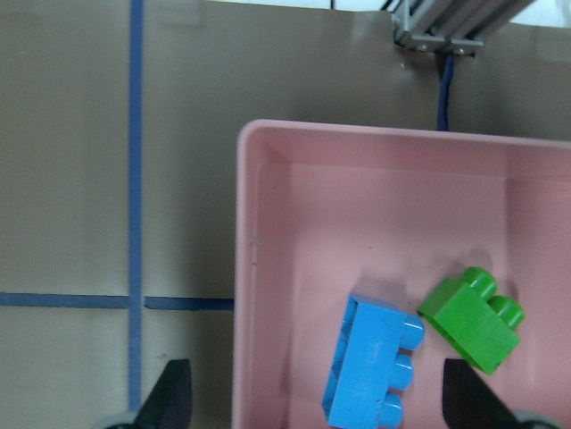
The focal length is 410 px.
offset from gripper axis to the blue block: 1.9 inches right; 2.8 inches down.
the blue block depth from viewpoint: 12.2 inches.
